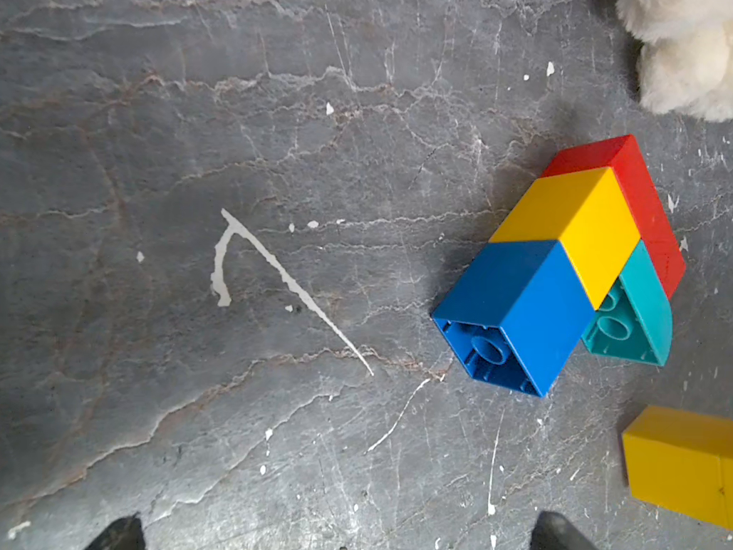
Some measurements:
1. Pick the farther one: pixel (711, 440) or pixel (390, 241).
pixel (711, 440)
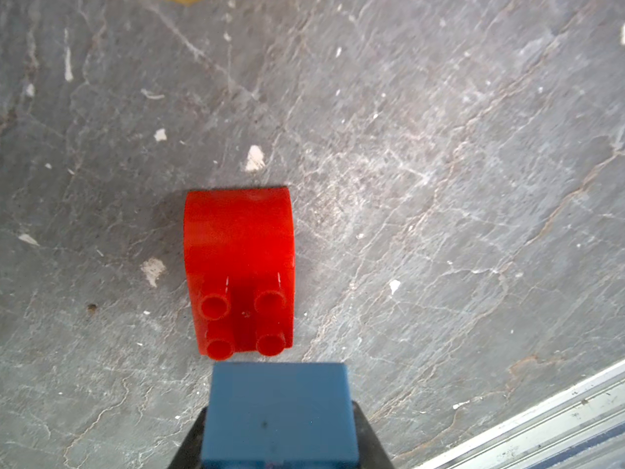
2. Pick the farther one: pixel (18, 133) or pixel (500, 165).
pixel (500, 165)
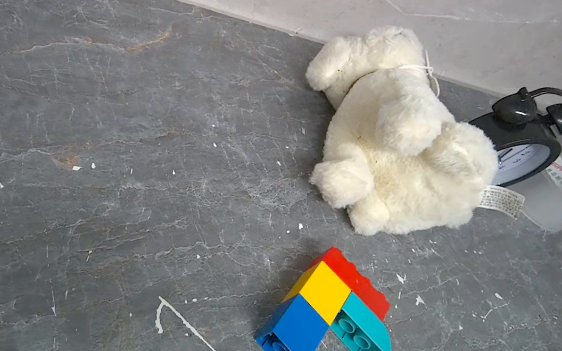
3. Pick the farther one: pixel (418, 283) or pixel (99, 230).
pixel (418, 283)
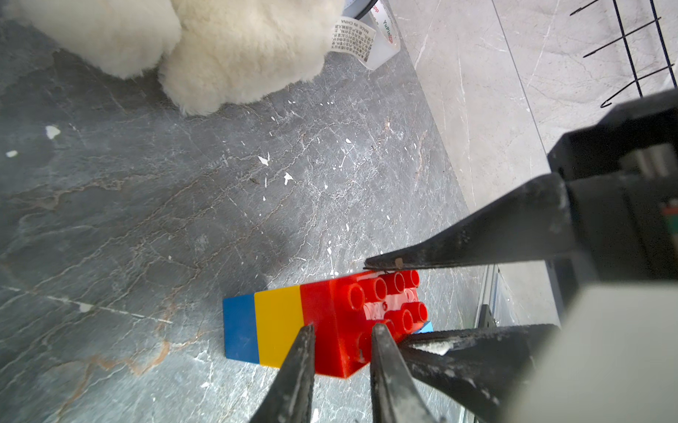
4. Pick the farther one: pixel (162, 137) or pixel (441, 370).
pixel (162, 137)
